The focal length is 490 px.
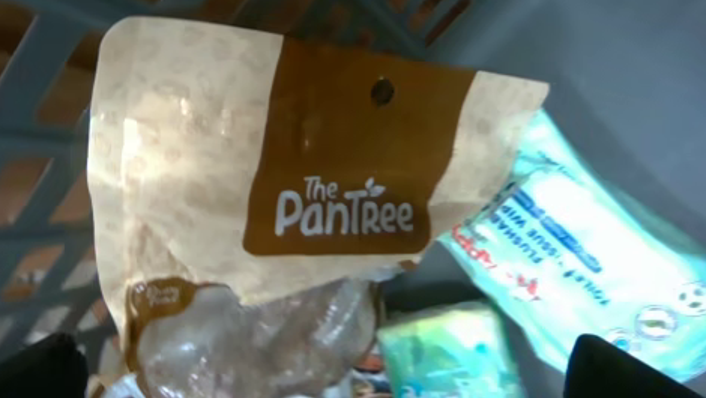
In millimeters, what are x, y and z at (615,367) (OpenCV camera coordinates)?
(44, 28, 87)

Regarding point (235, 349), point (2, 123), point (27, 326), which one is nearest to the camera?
point (2, 123)

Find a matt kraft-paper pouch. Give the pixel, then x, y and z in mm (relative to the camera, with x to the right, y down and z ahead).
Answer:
[185, 158], at (-46, -11, 131)

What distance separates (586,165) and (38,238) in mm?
198

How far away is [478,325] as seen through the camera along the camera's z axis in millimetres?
216

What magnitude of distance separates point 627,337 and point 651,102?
3.82 inches

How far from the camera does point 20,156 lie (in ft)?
0.351

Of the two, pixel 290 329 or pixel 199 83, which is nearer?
pixel 199 83

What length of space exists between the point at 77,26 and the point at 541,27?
0.198 metres

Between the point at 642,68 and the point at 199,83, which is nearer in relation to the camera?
the point at 199,83

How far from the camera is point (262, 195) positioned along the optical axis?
0.144 meters

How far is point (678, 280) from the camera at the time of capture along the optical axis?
0.195 meters

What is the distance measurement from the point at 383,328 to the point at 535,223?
0.081m

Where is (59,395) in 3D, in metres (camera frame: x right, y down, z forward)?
(-0.052, 0.035, 0.082)

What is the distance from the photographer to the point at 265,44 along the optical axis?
0.124 meters

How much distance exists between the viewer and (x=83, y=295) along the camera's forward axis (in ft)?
0.571

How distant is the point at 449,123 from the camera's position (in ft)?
0.559

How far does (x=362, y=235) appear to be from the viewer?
16.4 centimetres
